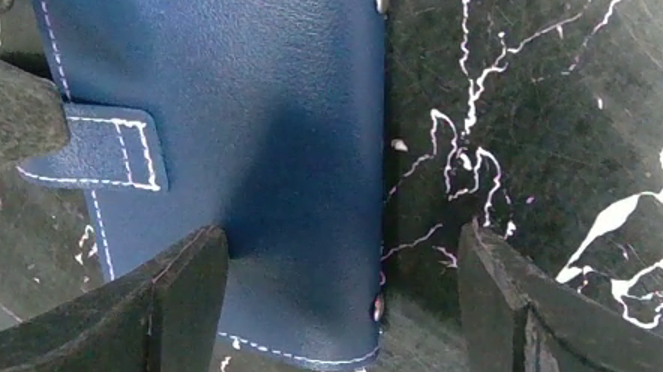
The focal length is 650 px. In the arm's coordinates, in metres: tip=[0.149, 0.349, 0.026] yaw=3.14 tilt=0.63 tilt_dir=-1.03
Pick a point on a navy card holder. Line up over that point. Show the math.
Navy card holder: pixel (210, 20)
Going straight down, the gripper lands at: (338, 239)
Offset right in the picture ≈ -0.020 m
Offset up in the picture ≈ 0.051 m
Picture right, in the arm's axes = (cos(yaw), sin(yaw)) = (cos(3.14), sin(3.14)) = (-1.000, 0.002)
Picture up, in the arm's axes = (-sin(yaw), cos(yaw)) = (-0.002, -1.000)
Move = offset right × picture right + offset up × picture up = -0.020 × (-1.000, 0.002) + 0.051 × (-0.002, -1.000) = (0.020, -0.051) m
Target = tip + move = (0.149, 0.349) + (0.020, -0.051) = (0.169, 0.298) m
Distance to move = √(0.020² + (-0.051)²) = 0.055 m
Lined up before the move (within 0.02 m)? 0.055 ≥ 0.02, so no
